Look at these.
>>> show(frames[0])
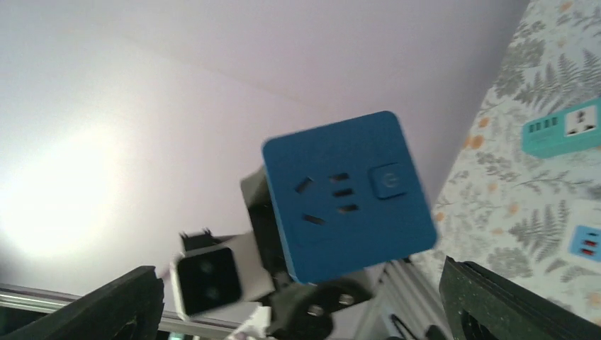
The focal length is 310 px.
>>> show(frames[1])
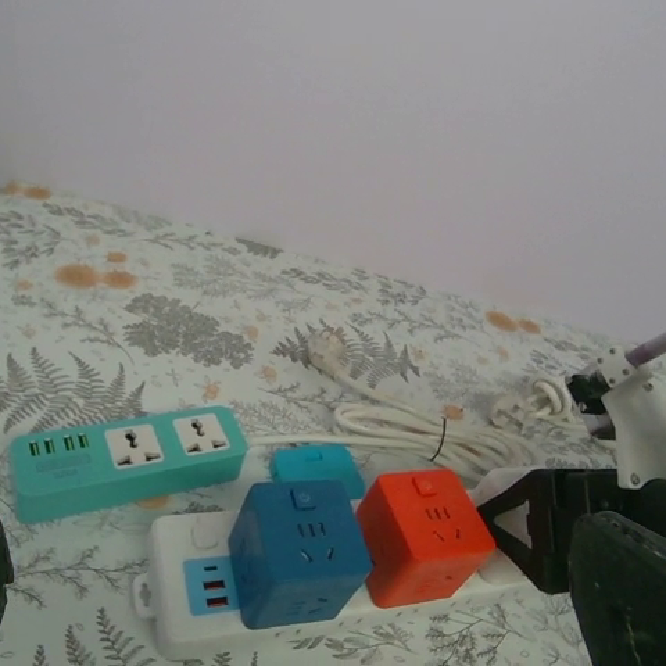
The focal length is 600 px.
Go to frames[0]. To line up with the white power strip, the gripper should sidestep right.
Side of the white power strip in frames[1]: left.
